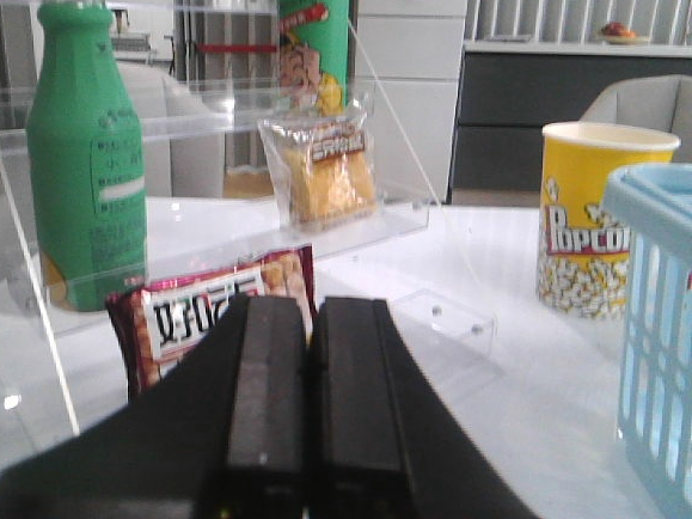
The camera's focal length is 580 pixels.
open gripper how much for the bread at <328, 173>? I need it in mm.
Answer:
87 mm
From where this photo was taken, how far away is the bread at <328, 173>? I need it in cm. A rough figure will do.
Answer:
49 cm
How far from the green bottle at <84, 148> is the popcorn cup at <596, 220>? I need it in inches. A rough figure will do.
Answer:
18 in
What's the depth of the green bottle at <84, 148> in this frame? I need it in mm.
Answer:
336 mm
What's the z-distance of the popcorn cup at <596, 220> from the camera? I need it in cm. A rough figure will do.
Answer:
55 cm
